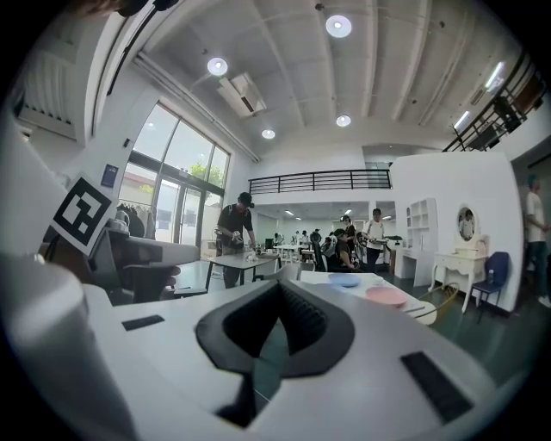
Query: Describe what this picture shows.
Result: A fisheye view from a gripper shows a bright, high-ceilinged room with several people, tables, a white vanity and a railed upper level.
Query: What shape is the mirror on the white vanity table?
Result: The mirror is oval.
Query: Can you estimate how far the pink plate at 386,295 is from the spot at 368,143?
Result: 6.02 m
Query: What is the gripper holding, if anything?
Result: Nothing, it is empty.
